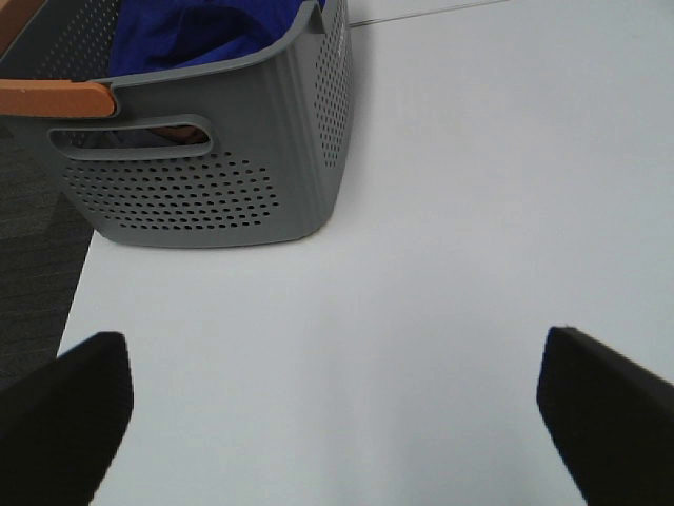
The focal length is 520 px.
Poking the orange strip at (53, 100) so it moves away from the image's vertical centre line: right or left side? Right
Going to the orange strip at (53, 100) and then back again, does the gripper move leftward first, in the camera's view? Yes
